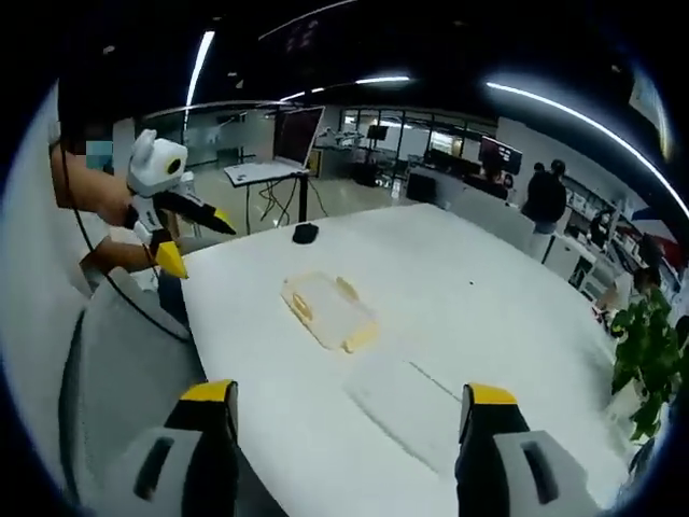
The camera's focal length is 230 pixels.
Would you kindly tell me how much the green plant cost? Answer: I'm sorry, but the plant's price can't be told from the photo.
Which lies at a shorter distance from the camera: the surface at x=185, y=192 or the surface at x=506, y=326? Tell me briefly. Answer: the surface at x=185, y=192
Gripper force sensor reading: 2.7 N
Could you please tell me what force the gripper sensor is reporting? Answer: 2.7 N
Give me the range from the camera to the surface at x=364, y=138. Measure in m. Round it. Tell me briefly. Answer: About 4.76m.
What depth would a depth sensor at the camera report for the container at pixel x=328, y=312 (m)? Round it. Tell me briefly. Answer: Close to 0.39m.
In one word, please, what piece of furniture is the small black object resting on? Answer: Table
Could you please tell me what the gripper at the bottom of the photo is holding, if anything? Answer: Nothing; it is empty.
